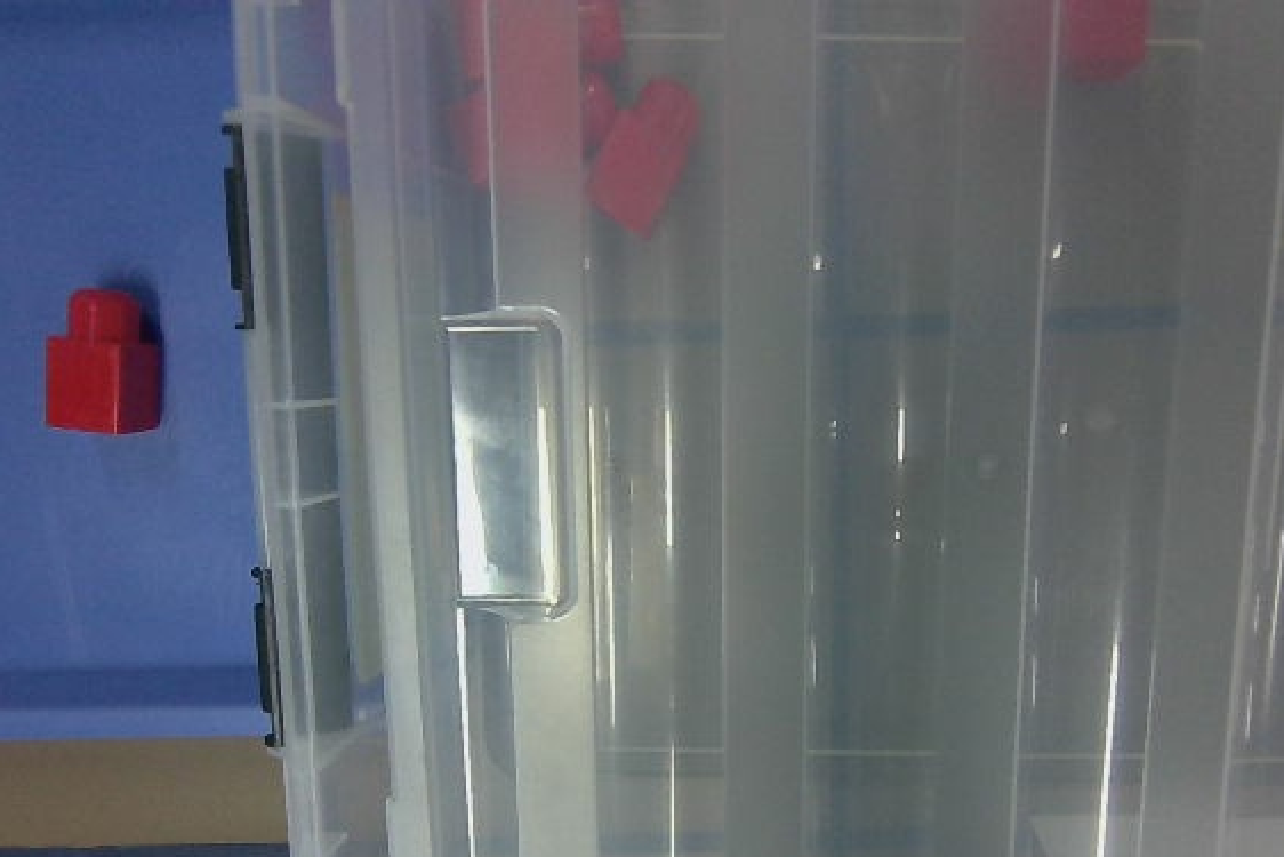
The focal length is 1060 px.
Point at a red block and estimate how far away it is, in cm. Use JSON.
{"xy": [101, 364], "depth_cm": 42.6}
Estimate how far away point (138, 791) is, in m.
0.493
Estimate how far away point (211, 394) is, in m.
0.457
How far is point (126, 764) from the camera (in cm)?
49.0
